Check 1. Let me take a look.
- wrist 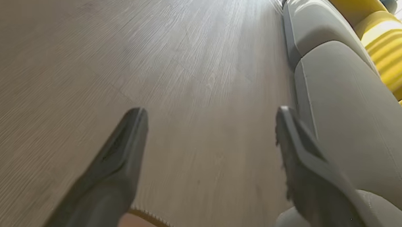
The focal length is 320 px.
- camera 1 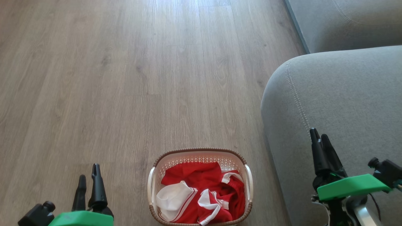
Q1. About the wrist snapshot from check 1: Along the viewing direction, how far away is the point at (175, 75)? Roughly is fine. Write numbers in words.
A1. one thousand fifty-nine millimetres

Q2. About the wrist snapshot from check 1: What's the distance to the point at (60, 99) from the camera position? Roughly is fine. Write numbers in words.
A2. seven hundred millimetres

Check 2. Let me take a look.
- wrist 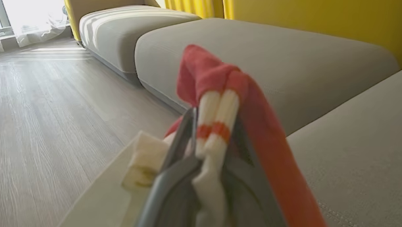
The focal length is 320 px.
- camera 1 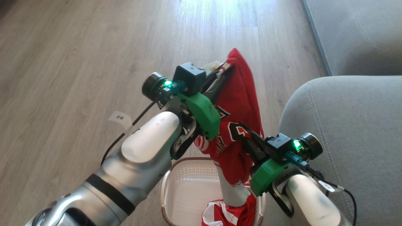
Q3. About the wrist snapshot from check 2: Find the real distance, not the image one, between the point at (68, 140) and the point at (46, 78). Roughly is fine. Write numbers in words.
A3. one thousand one hundred thirty-four millimetres

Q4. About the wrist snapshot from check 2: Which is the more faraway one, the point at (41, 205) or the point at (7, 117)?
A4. the point at (7, 117)

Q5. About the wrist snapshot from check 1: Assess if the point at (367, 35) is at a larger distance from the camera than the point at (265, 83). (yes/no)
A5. yes

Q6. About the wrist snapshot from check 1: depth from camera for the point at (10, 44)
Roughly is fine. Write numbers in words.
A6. six hundred ninety-three millimetres

